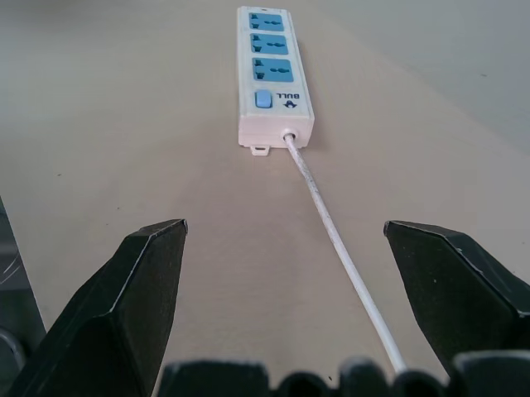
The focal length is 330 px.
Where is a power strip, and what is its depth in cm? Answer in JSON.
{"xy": [275, 102], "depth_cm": 24.7}
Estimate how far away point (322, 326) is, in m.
0.19
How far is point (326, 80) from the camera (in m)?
0.33
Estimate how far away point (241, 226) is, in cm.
23.1
